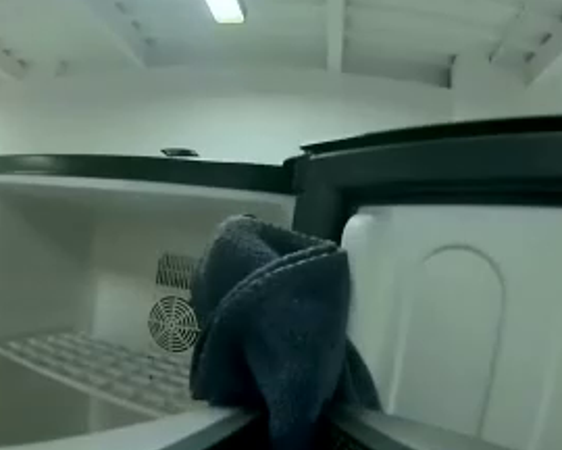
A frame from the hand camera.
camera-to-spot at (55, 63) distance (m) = 2.95
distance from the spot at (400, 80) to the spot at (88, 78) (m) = 3.00
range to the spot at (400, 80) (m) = 2.36
